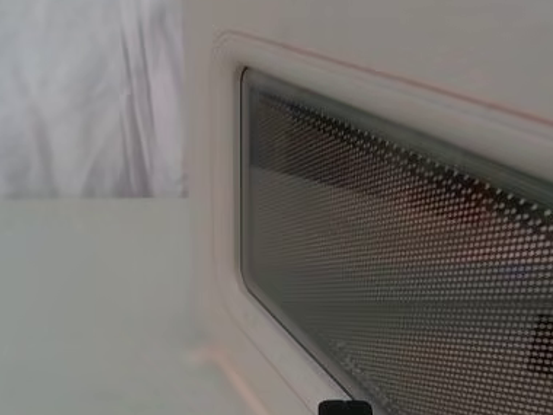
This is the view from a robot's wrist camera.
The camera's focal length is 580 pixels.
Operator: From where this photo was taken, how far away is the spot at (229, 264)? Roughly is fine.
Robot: The spot at (229, 264) sits about 337 mm away.
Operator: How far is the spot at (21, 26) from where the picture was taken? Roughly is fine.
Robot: Looks like 631 mm.
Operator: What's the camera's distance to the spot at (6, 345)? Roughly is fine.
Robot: The camera is 410 mm from the spot at (6, 345).
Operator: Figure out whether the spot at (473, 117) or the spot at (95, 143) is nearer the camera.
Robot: The spot at (473, 117) is closest.
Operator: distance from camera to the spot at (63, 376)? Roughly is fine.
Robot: Around 382 mm.
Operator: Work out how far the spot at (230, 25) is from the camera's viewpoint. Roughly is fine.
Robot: That's 272 mm.
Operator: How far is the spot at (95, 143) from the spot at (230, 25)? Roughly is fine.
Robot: 452 mm or so.
